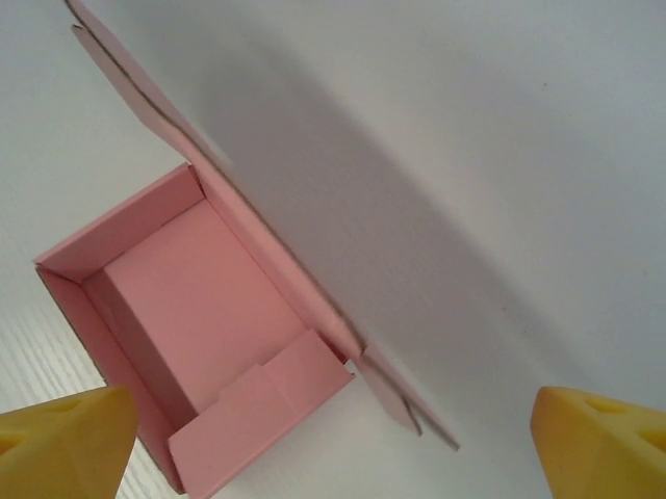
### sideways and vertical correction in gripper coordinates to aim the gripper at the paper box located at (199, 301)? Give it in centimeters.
8.7 cm to the left and 6.9 cm down

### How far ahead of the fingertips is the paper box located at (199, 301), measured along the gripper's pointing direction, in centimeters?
14.7 cm

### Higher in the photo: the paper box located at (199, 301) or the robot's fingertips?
the paper box located at (199, 301)

